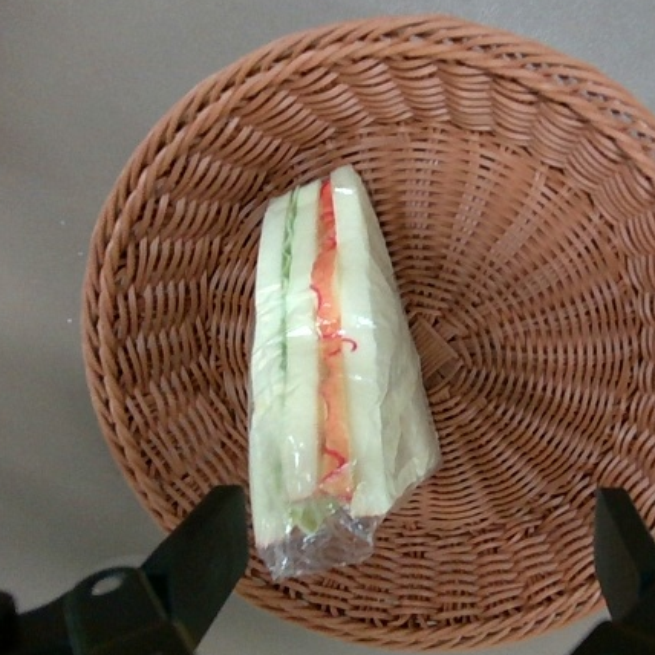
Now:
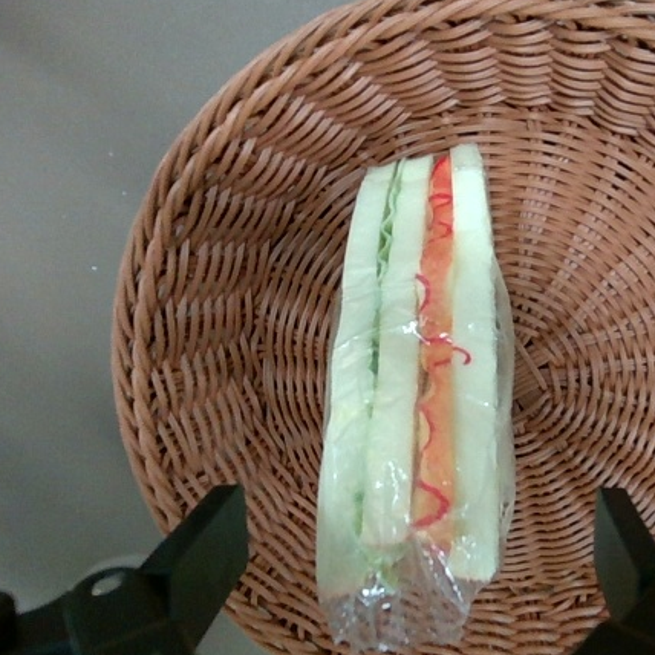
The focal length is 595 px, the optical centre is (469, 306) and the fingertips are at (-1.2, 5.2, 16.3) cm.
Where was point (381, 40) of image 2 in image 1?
[248, 97]
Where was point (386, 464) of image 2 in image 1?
[288, 438]
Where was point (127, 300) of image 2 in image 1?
[92, 344]
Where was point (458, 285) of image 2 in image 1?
[343, 288]
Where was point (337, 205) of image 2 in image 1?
[255, 233]
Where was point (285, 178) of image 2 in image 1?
[204, 219]
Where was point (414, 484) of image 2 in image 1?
[321, 450]
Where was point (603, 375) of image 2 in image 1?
[503, 338]
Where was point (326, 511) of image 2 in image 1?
[255, 482]
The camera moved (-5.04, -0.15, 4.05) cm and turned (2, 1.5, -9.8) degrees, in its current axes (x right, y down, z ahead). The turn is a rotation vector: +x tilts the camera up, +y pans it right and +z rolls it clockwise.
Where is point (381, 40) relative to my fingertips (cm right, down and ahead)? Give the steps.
Match in image 1: (248, 97)
Lens distortion: small
Corrected for the turn = (248, 97) rotated by (-2, -1.5, 9.8) degrees = (270, 83)
Shift in x = 270 − 381 = -111 px
Pixels from centre = 270 − 469 = -199 px
Depth = (focal length × move right − pixels from centre × move ahead) / shift = (595 × (-5.04) − (-199) × 4.05) / (-111) = (-2998.8 − (-805.95)) / (-111) = -2192.85 / (-111) = 19.8 cm
Right of the camera = (x − centre x) × depth / focal length = (381 − 469) × 19.8 / 595 = -2.9 cm
Down from the camera = (y − centre y) × depth / focal length = (40 − 306) × 19.8 / 595 = -8.9 cm
From the fingertips = (right, down, depth) − fingertips = (-2.9, -8.9, 19.8) − (-1.2, 5.2, 16.3) = (-1.7, -14.1, 3.5) cm
Between the fingers? no
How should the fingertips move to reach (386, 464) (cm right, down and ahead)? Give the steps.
Match in image 1: (288, 438)
Lens distortion: small
Corrected for the turn = (288, 438) rotated by (-2, -1.5, 9.8) degrees = (247, 426)
Shift in x = 247 − 386 = -139 px
Pixels from centre = 247 − 469 = -222 px
Depth = (focal length × move right − pixels from centre × move ahead) / shift = (595 × (-5.04) − (-222) × 4.05) / (-139) = (-2998.8 − (-899.1)) / (-139) = -2099.7 / (-139) = 15.1 cm
Right of the camera = (x − centre x) × depth / focal length = (386 − 469) × 15.1 / 595 = -2.1 cm
Down from the camera = (y − centre y) × depth / focal length = (464 − 306) × 15.1 / 595 = 4.0 cm
From the fingertips = (right, down, depth) − fingertips = (-2.1, 4.0, 15.1) − (-1.2, 5.2, 16.3) = (-0.9, -1.2, -1.2) cm
Between the fingers? maybe
